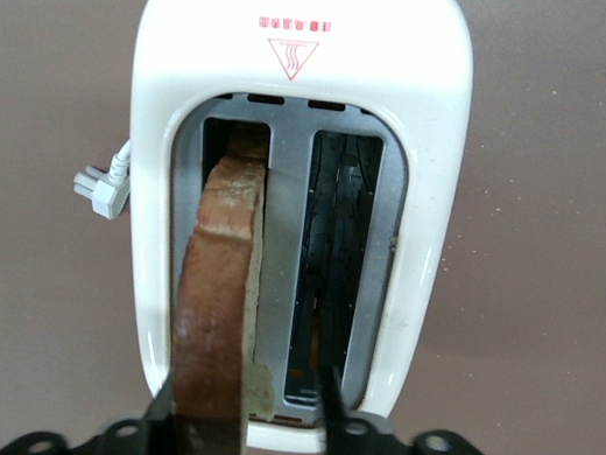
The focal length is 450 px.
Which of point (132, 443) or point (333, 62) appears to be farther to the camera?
point (333, 62)

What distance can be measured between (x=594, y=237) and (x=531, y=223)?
4.7 cm

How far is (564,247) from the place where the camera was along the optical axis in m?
0.342

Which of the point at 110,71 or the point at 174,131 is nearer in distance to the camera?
the point at 174,131

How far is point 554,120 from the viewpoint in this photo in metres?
0.309

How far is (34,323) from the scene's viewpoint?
400 mm

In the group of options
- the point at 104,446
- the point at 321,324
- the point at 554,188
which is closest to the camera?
the point at 104,446

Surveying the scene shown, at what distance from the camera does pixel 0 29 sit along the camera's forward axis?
0.995 ft

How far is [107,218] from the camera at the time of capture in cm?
35.4

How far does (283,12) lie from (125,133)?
0.223m

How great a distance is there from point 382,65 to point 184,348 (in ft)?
0.348

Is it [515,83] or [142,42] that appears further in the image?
[515,83]

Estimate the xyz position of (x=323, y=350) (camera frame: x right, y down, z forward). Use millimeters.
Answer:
(9, 55, 205)

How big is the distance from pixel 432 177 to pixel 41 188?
0.315 meters

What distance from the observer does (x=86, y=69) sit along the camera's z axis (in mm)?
311

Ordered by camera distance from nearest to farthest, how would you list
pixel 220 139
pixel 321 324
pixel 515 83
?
pixel 220 139 < pixel 321 324 < pixel 515 83

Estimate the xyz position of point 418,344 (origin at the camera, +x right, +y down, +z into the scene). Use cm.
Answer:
(9.6, 9.8, 38.3)

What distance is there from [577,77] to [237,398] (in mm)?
303

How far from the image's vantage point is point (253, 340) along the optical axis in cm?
18.6

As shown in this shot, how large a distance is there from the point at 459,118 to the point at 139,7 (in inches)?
9.48

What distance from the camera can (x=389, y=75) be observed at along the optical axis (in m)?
0.149

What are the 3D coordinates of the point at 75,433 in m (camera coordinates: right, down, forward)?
(-0.233, 0.210, 0.451)

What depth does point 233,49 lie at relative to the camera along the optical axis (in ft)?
0.487
